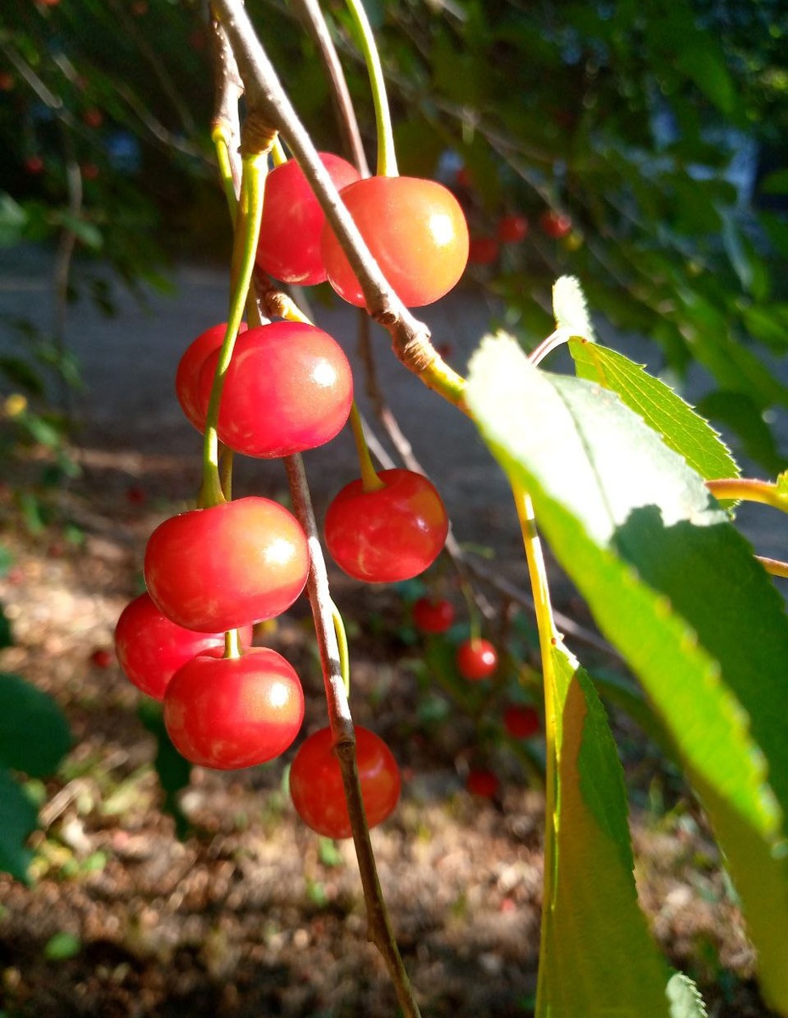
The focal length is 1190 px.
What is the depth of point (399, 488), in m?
0.149
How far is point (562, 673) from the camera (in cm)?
13.0
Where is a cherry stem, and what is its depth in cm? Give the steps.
Location: (237, 311)
Opposite edges: (206, 504), (258, 153)
Apparent size = √((258 − 206)² + (504 − 153)²) = 355 px
Actual size ≈ 3.8 cm
Depth = focal length × actual size / apparent size = 1190 × 3.8 / 355 = 12.7 cm
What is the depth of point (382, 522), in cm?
14.7
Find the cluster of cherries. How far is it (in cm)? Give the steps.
Location: (258, 530)
Opposite edges: (232, 764), (354, 174)
Apparent size = √((354 − 232)² + (764 − 174)²) = 602 px
Actual size ≈ 7.0 cm
Depth = focal length × actual size / apparent size = 1190 × 7.0 / 602 = 13.8 cm
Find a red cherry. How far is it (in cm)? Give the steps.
Location: (226, 565)
Opposite edges: (147, 581), (305, 546)
Apparent size = √((305 − 147)² + (581 − 546)²) = 162 px
Actual size ≈ 1.8 cm
Depth = focal length × actual size / apparent size = 1190 × 1.8 / 162 = 13.2 cm
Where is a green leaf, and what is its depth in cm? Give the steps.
Location: (656, 408)
Opposite edges: (573, 339), (736, 475)
Apparent size = √((736 − 573)² + (475 − 339)²) = 212 px
Actual size ≈ 2.6 cm
Depth = focal length × actual size / apparent size = 1190 × 2.6 / 212 = 14.6 cm
